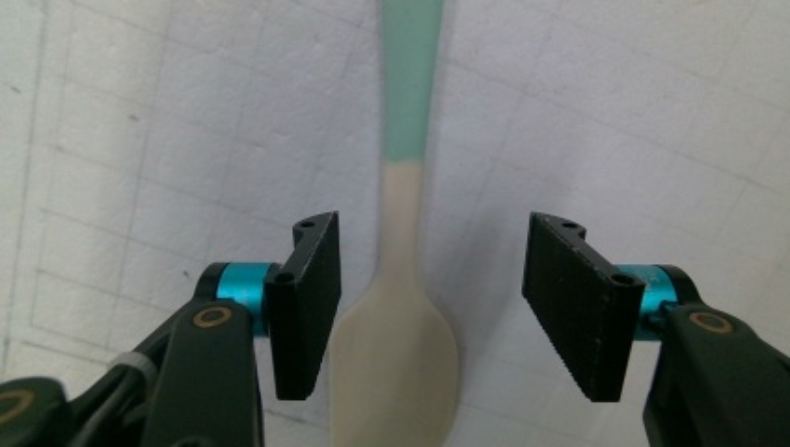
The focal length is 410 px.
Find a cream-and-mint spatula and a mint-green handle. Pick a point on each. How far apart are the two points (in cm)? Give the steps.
Cream-and-mint spatula: at (394, 349), depth ~ 12.8 cm
Mint-green handle: at (410, 21), depth ~ 10.5 cm
Gap in the image plane ~ 9.3 cm
Depth gap = 12.8 - 10.5 = 2.3 cm
Distance = sqrt(gap in the image plane**2 + depth gap**2) = sqrt(9.3**2 + 2.3**2) = 9.6 cm
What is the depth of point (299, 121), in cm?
11.2
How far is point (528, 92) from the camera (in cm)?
11.0
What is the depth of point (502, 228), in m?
0.12
